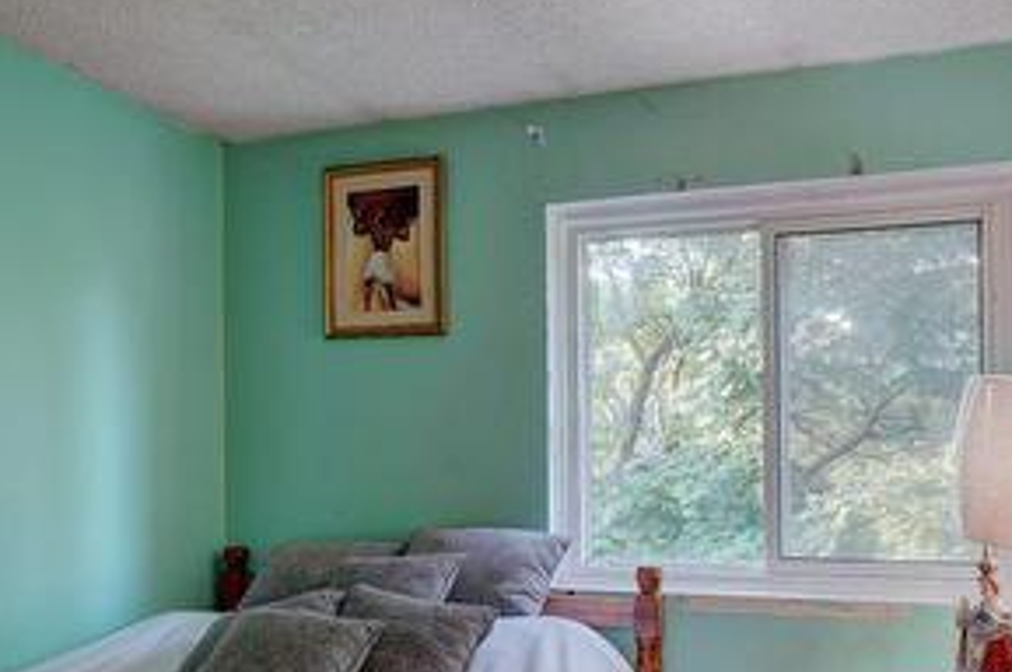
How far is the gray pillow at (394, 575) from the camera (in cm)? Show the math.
Edges: (330, 579), (456, 578)
Real span ≈ 35.5 cm
Apparent span = sqrt((456 - 330)^2 + (579 - 578)^2) = 126 px
Focal length ≈ 870 px
Distance from the camera = focal length * real span / apparent span = 870 * 35.5 / 126 = 245.1 cm
